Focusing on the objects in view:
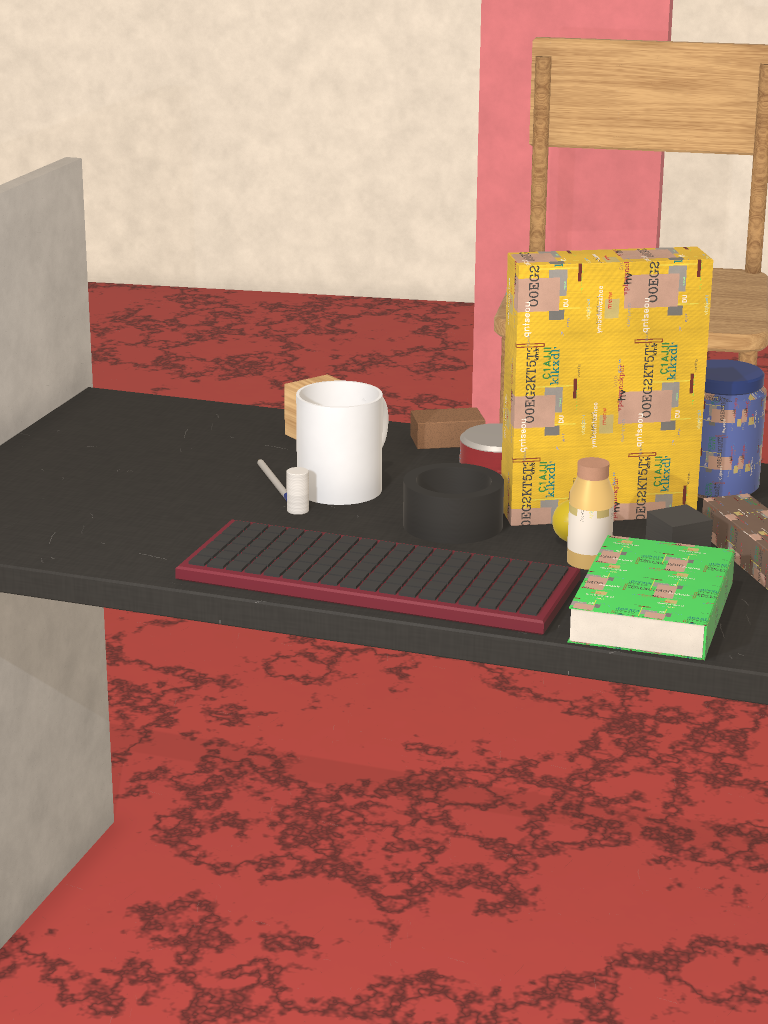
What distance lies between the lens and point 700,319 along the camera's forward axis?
6.536ft

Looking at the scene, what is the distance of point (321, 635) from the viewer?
185.8 centimetres

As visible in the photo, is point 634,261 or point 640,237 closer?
point 634,261

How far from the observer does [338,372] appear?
4.52 metres

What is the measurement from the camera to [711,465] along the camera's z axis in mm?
2096

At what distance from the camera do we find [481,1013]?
2297 millimetres

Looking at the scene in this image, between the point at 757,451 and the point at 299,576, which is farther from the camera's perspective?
the point at 757,451

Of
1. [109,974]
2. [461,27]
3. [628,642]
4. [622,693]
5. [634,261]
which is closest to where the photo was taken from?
[628,642]

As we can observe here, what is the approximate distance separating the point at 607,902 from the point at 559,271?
91.4cm

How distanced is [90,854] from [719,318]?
4.475 feet

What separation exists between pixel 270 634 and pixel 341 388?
1.15 m

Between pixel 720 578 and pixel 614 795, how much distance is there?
0.98 meters

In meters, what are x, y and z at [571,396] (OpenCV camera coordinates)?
(0.185, -0.114, 2.001)

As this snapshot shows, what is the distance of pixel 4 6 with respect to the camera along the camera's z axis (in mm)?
4998

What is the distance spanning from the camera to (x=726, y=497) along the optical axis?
2015 millimetres

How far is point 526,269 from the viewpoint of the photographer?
6.386 feet

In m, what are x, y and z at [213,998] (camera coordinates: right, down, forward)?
(-0.195, 0.556, 2.321)
